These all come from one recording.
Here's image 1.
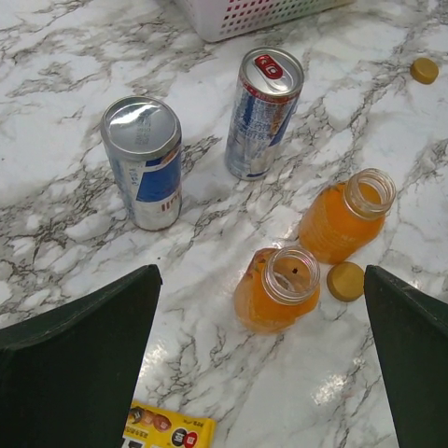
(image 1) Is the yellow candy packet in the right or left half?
Left
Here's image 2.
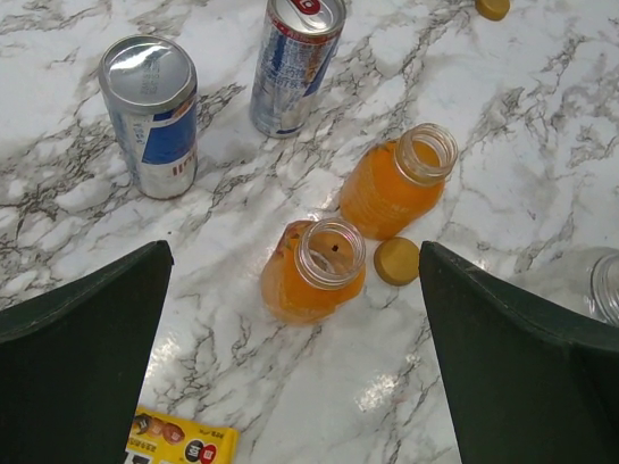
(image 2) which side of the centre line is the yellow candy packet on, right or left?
Left
